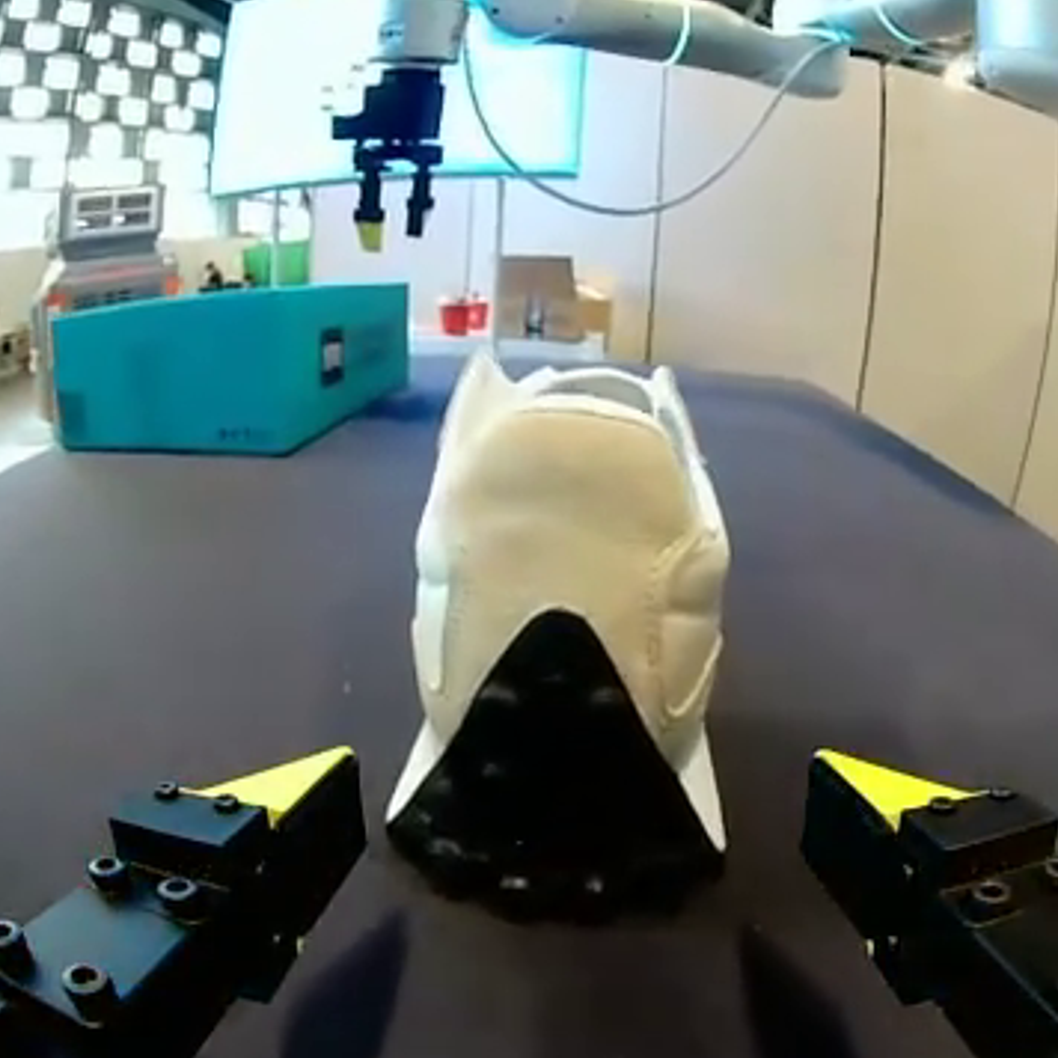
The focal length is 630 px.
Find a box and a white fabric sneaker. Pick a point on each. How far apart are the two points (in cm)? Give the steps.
Box: at (233, 372), depth ≈ 45.8 cm
White fabric sneaker: at (572, 491), depth ≈ 11.9 cm
Difference in the image plane ≈ 31.8 cm
Depth difference = 45.8 − 11.9 = 33.9 cm
Straight-line distance = √(difference in the image plane² + depth difference²) = √(31.8² + 33.9²) = 46.5 cm
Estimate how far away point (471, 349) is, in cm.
187.5
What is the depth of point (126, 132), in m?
3.823
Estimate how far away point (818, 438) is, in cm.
66.7
